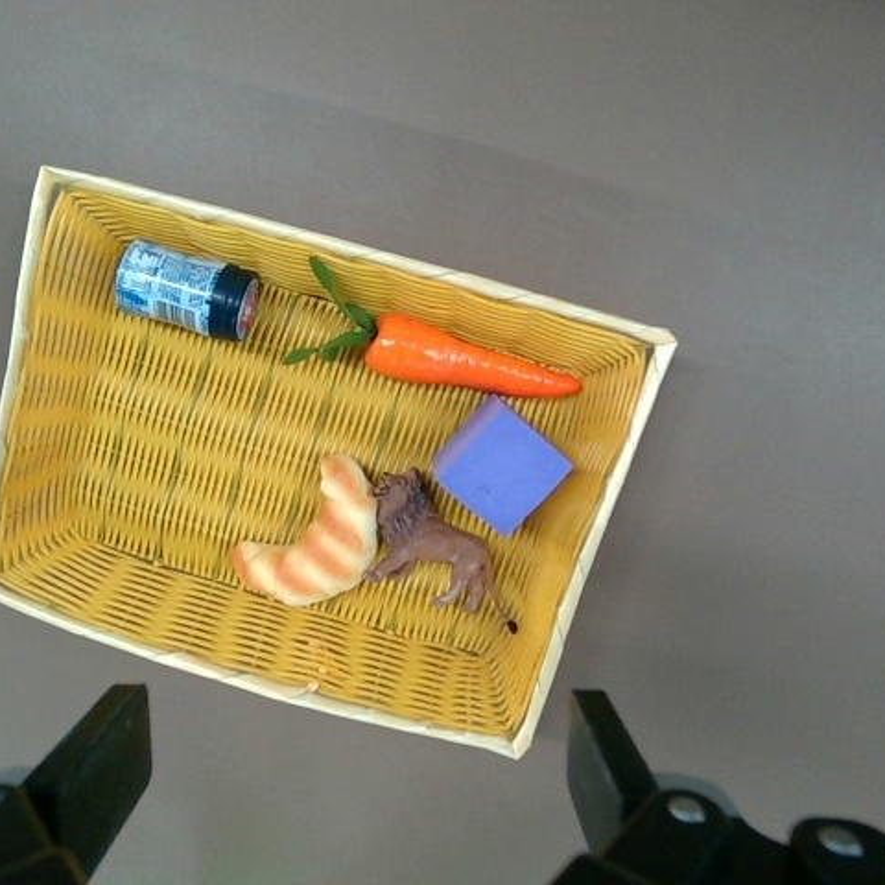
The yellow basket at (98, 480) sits 0.41 meters from the gripper's fingertips.
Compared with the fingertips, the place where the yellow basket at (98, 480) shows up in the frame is higher.
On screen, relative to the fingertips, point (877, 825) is lower.
